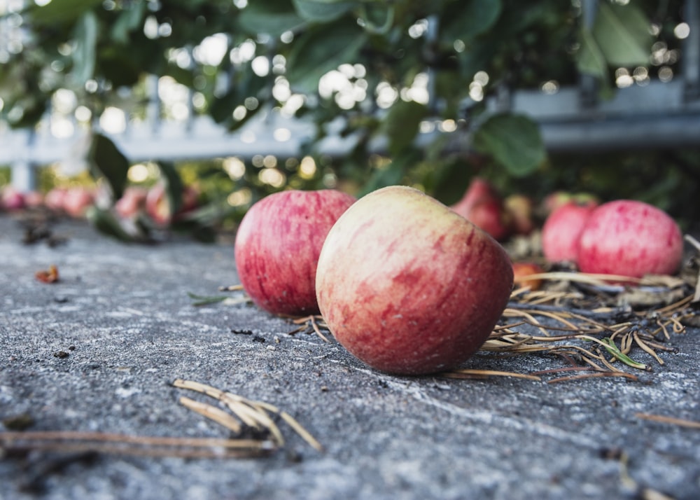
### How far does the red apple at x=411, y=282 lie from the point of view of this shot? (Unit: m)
Roughly 0.322 m

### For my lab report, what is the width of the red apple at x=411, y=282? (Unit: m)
Roughly 0.072 m

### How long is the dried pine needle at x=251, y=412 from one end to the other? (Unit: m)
Roughly 0.055 m

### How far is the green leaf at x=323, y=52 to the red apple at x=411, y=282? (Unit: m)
Roughly 0.270 m

